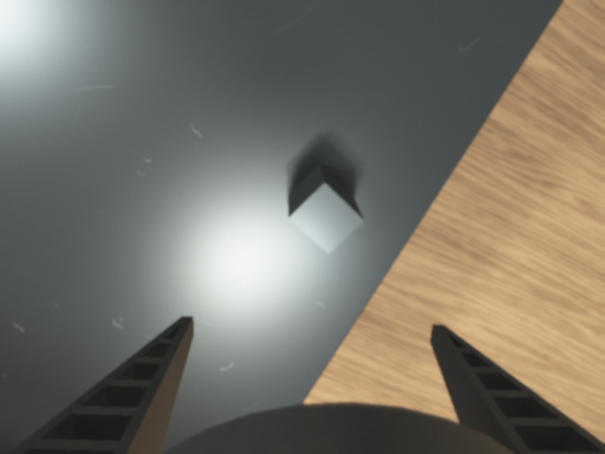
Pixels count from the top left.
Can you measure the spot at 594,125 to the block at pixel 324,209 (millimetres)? Roughly 1017 mm
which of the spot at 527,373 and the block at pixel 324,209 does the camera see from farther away The spot at 527,373
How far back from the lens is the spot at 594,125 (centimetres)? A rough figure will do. Roughly 112 cm
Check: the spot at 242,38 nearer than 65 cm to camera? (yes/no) Yes
